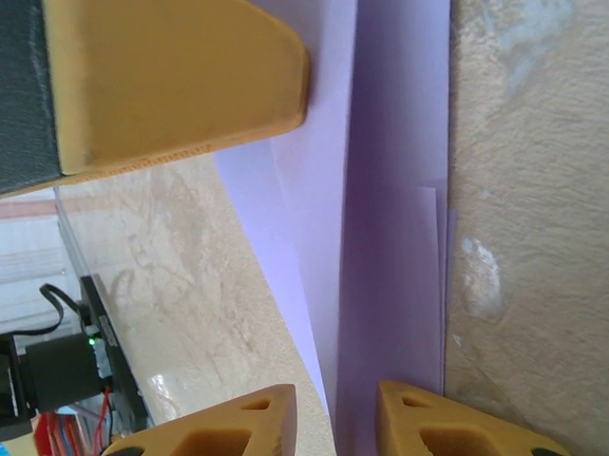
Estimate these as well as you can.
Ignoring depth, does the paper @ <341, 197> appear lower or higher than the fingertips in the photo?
higher
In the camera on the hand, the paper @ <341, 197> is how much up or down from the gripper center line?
up by 4.3cm
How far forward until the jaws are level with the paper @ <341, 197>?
1.6cm
